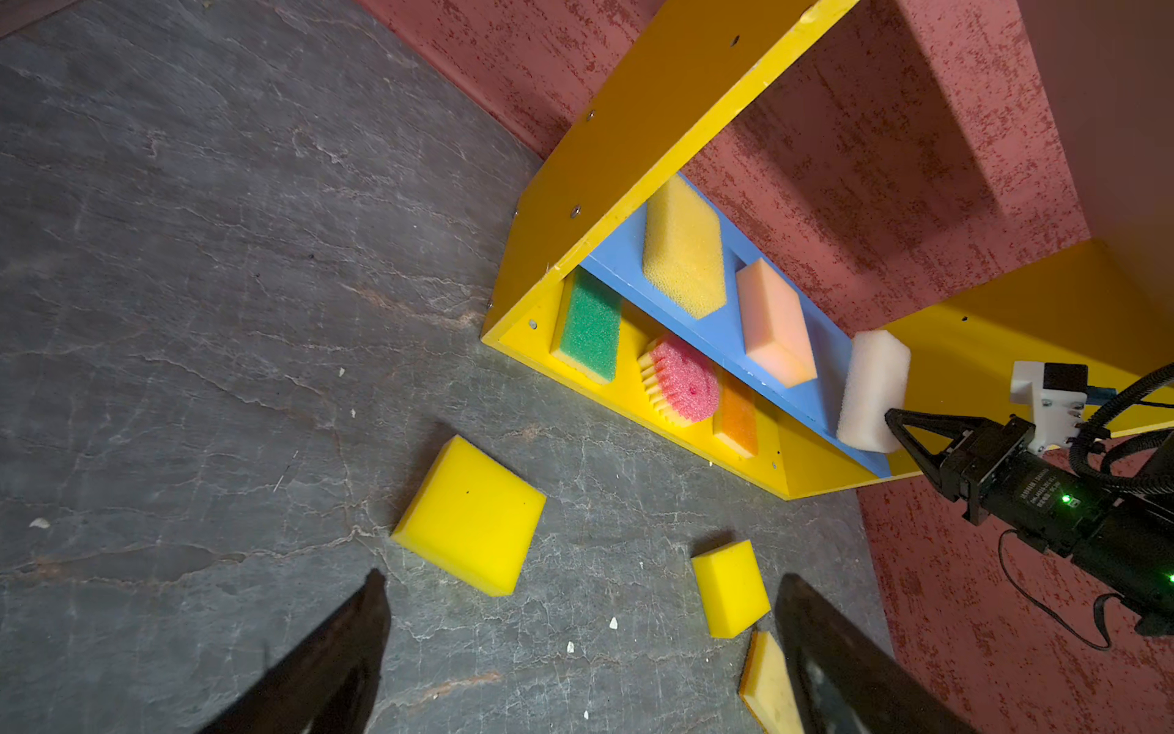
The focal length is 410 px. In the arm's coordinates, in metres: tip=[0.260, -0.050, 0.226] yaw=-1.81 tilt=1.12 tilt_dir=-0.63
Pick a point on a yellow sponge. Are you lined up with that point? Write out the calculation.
Yellow sponge: at (682, 230)
Spot straight below the gripper: (344, 615)
Offset right in the picture ~ 0.146 m
Offset up in the picture ~ 0.248 m
Picture right, in the arm's axes = (cos(yaw), sin(yaw)) = (cos(-1.81), sin(-1.81)) = (-0.237, -0.972)
Picture up, in the arm's axes = (-sin(yaw), cos(yaw)) = (0.972, -0.237)
Move = offset right * picture right + offset up * picture up = 0.146 * (-0.237, -0.972) + 0.248 * (0.972, -0.237) = (0.206, -0.201) m
Goal = tip + move = (0.260, -0.050) + (0.206, -0.201) = (0.466, -0.251) m
Length of the move = sqrt(0.206**2 + (-0.201)**2) = 0.288 m
Lined up (within 0.02 m)? 0.288 >= 0.02, so no
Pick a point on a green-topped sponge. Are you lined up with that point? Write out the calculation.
Green-topped sponge: at (584, 345)
Spot straight below the gripper: (344, 615)
Offset right in the picture ~ 0.157 m
Offset up in the picture ~ 0.220 m
Picture right, in the arm's axes = (cos(yaw), sin(yaw)) = (cos(-1.81), sin(-1.81)) = (-0.237, -0.972)
Picture up, in the arm's axes = (-sin(yaw), cos(yaw)) = (0.972, -0.237)
Move = offset right * picture right + offset up * picture up = 0.157 * (-0.237, -0.972) + 0.220 * (0.972, -0.237) = (0.177, -0.205) m
Goal = tip + move = (0.260, -0.050) + (0.177, -0.205) = (0.437, -0.255) m
Length of the move = sqrt(0.177**2 + (-0.205)**2) = 0.271 m
Lined up (within 0.02 m)? 0.271 >= 0.02, so no
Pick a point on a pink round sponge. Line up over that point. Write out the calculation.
Pink round sponge: at (679, 375)
Spot straight below the gripper: (344, 615)
Offset right in the picture ~ 0.277 m
Offset up in the picture ~ 0.218 m
Picture right, in the arm's axes = (cos(yaw), sin(yaw)) = (cos(-1.81), sin(-1.81)) = (-0.237, -0.972)
Picture up, in the arm's axes = (-sin(yaw), cos(yaw)) = (0.972, -0.237)
Move = offset right * picture right + offset up * picture up = 0.277 * (-0.237, -0.972) + 0.218 * (0.972, -0.237) = (0.146, -0.321) m
Goal = tip + move = (0.260, -0.050) + (0.146, -0.321) = (0.406, -0.371) m
Length of the move = sqrt(0.146**2 + (-0.321)**2) = 0.353 m
Lined up before the move (within 0.02 m)? 0.353 >= 0.02, so no
